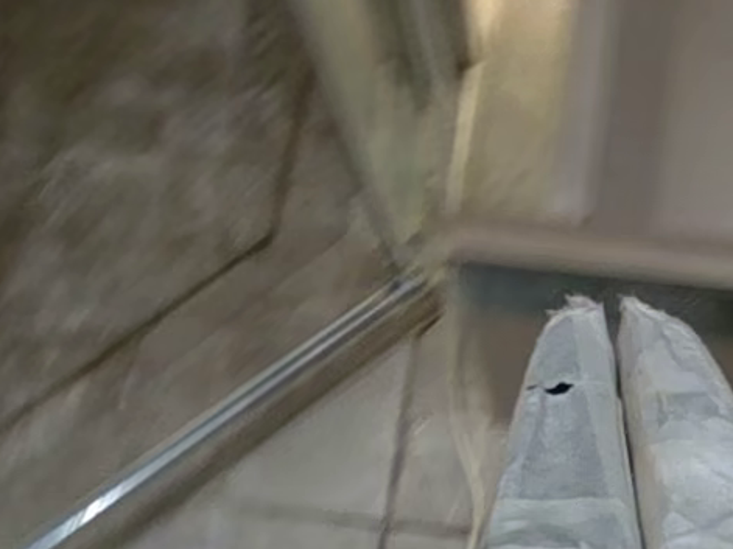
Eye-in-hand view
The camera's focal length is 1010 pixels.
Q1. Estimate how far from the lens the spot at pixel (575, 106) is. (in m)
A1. Approximately 0.356 m.

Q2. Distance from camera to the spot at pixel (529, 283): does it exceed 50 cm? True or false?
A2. false

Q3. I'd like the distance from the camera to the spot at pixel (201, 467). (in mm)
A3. Its depth is about 660 mm.

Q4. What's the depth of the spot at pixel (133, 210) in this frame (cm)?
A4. Depth: 72.6 cm.

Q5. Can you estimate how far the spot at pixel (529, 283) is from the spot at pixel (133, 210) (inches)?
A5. Around 19.6 in.

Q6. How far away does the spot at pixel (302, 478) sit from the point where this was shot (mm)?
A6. Roughly 659 mm from the viewpoint.

